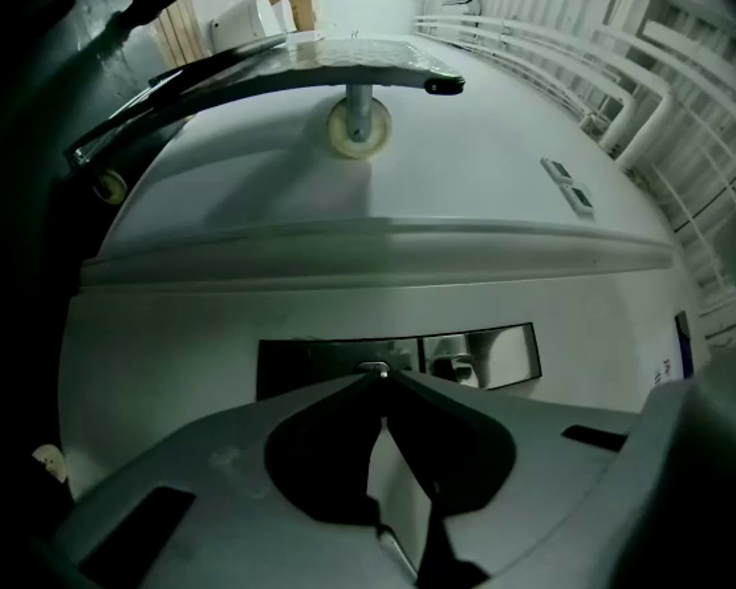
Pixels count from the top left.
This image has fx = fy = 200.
pixel (479, 309) depth (from camera) (centimeters) = 22
viewer distance to pixel (203, 377) (centimeters) = 21
pixel (516, 260) z distance from camera (centimeters) = 25
